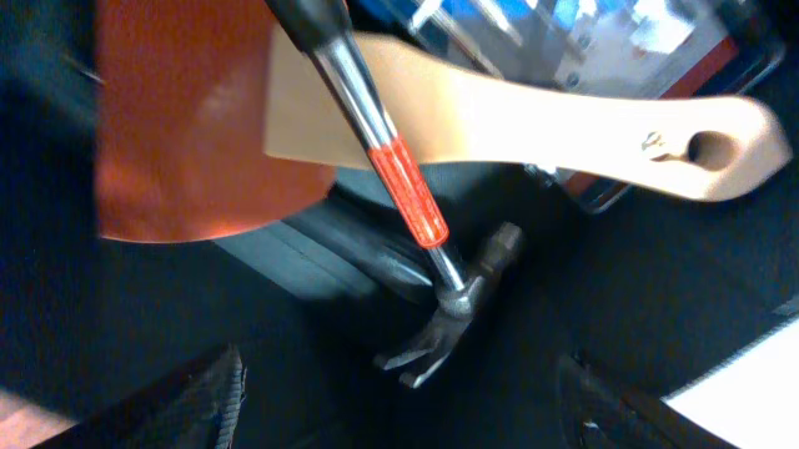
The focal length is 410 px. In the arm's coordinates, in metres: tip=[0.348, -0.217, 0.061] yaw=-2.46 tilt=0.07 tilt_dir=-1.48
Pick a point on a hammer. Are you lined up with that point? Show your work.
Hammer: at (333, 54)
Spot straight below the gripper: (394, 247)
Gap right in the image ≈ -0.012 m
Gap up in the image ≈ 0.068 m
Image right, in the arm's axes = (cos(yaw), sin(yaw)) = (cos(-2.46), sin(-2.46)) = (-0.777, -0.630)
Image up, in the arm's axes = (-sin(yaw), cos(yaw)) = (0.630, -0.777)
Move = gap right * image right + gap up * image up = -0.012 * (-0.777, -0.630) + 0.068 * (0.630, -0.777) = (0.052, -0.045) m
New position = tip + move = (0.348, -0.217) + (0.052, -0.045) = (0.400, -0.262) m
Distance to move = sqrt(0.052^2 + (-0.045)^2) = 0.069 m
Lined up (within 0.02 m)? 0.069 >= 0.02, so no
